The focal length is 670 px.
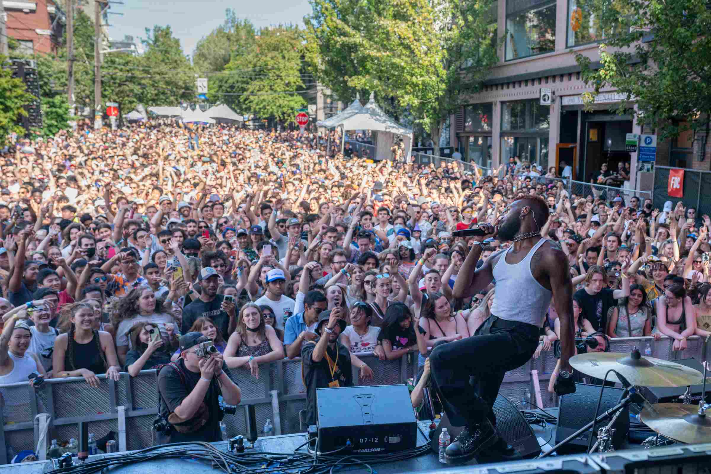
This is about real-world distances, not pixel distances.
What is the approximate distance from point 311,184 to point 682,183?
883cm

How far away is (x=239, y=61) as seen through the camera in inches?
2943

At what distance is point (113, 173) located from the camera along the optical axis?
18.4 metres

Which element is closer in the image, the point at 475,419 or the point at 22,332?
the point at 475,419

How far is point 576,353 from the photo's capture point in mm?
4875

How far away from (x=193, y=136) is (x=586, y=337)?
36158mm

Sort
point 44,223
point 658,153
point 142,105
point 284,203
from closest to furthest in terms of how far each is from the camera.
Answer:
point 44,223, point 284,203, point 658,153, point 142,105

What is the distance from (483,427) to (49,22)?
6665 centimetres

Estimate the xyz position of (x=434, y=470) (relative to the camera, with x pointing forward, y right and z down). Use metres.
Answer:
(2.35, 0.28, 0.82)

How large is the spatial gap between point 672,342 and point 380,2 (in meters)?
25.5

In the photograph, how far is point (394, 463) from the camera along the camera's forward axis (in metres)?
4.43

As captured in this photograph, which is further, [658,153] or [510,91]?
[510,91]

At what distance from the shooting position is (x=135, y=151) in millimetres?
28125

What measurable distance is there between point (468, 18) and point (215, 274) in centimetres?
2398

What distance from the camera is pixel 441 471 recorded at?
2309 millimetres

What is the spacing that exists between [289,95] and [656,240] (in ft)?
182

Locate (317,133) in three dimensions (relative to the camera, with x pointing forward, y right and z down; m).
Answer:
(47.53, -2.72, -7.30)

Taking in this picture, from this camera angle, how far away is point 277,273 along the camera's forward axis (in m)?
7.45

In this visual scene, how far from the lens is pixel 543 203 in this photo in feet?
14.3

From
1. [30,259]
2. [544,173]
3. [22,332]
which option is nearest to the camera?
[22,332]

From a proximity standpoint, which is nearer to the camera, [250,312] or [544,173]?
[250,312]

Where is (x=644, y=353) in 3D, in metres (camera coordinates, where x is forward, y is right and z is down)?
(7.25, 3.12, 1.26)

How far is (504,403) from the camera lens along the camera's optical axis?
4789mm
